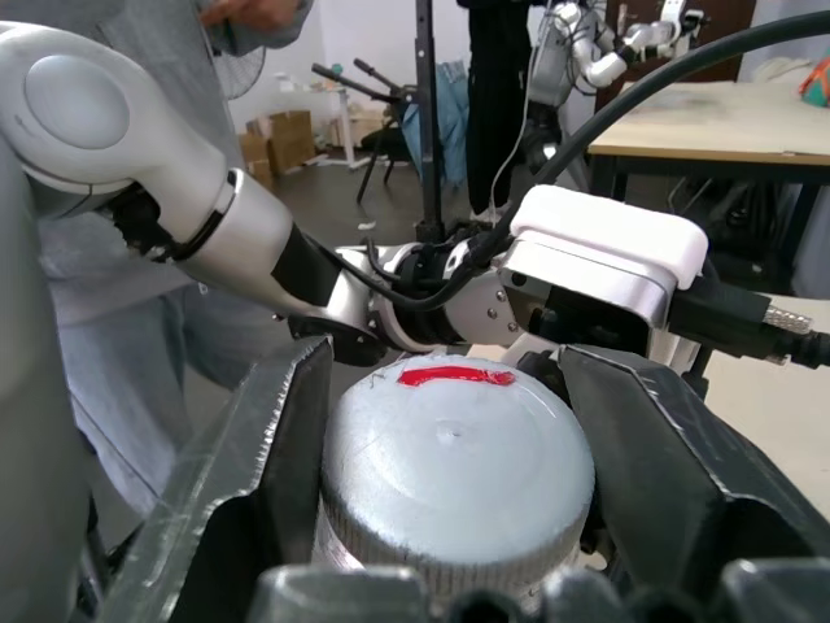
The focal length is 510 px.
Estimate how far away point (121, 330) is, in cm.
67.1
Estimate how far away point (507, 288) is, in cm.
14.8
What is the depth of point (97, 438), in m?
0.74
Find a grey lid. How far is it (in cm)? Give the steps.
Position in the image: (457, 479)
Opposite edges: (323, 473), (593, 473)
Span in the image = 593 − 323 = 270 px
True span ≈ 4.2 cm
Depth = focal length × true span / span in the image = 510 × 4.2 / 270 = 7.9 cm
